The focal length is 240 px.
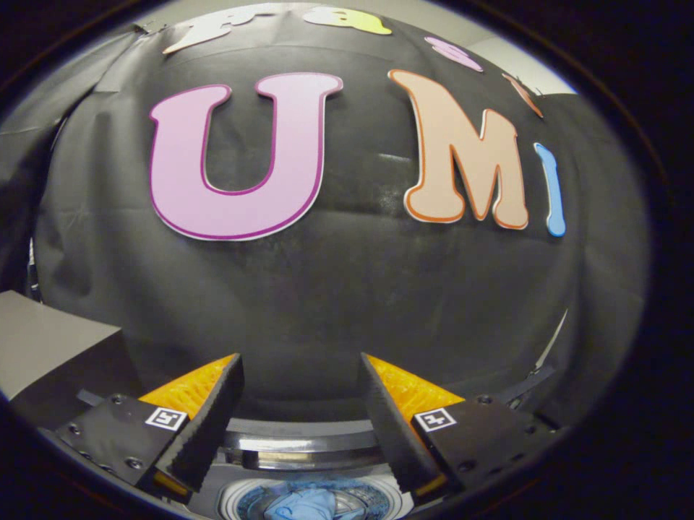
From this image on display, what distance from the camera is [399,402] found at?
8.8cm

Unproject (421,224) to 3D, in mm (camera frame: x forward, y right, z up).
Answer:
(313, 104, 56)

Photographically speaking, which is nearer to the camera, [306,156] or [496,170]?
[306,156]

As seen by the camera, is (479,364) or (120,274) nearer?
(120,274)

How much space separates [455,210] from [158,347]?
1.740 feet

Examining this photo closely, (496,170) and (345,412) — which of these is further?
(345,412)

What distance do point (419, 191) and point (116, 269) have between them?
47.7 cm

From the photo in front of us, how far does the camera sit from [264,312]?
305 millimetres

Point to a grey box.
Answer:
[29,347]

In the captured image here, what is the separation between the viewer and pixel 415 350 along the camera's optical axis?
0.36 meters

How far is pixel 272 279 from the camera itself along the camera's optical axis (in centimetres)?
29.8

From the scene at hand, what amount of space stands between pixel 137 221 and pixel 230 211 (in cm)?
16.3

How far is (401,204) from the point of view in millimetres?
299

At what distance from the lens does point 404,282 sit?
1.077 ft

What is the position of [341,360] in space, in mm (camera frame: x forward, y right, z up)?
(338, -4, -178)

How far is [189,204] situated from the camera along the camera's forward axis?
260 millimetres

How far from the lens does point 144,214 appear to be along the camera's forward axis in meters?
0.25

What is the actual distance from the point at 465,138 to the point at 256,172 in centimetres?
31.6
